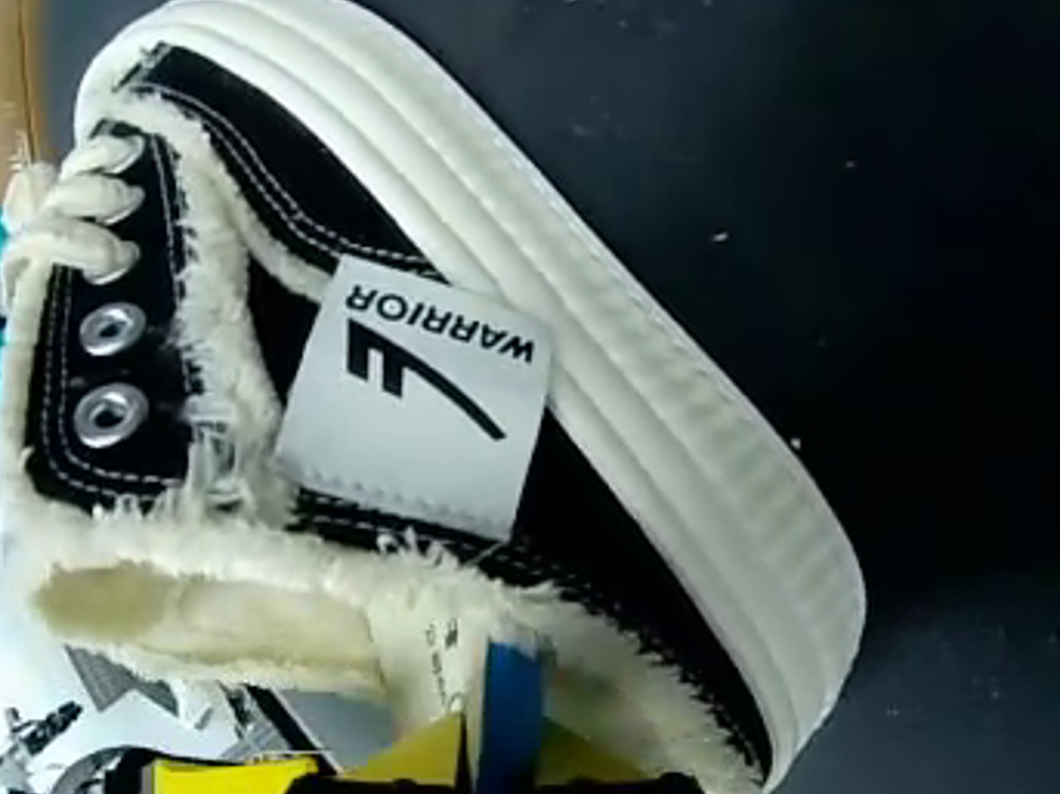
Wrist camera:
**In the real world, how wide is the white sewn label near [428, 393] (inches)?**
1.4 inches

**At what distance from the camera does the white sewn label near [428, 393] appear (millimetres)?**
I'd say 91 millimetres.

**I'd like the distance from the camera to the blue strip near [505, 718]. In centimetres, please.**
Roughly 9.4 centimetres.

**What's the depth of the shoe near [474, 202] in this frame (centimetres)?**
About 10.5 centimetres.

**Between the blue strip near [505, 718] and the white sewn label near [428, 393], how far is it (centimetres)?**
Around 5.0 centimetres, point to point.

